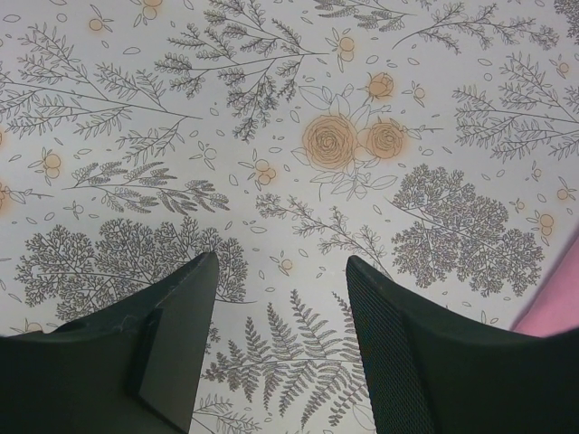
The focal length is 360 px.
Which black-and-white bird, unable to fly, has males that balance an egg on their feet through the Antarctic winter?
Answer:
It is the emperor penguin.
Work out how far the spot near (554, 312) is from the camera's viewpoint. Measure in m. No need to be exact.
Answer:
0.26 meters
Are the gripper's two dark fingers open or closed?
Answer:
Open, with a gap between them
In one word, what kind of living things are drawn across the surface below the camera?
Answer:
Plants
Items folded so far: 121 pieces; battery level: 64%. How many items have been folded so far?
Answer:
So far, 121 pieces have been folded.
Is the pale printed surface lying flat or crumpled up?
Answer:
The pale printed surface is lying flat.
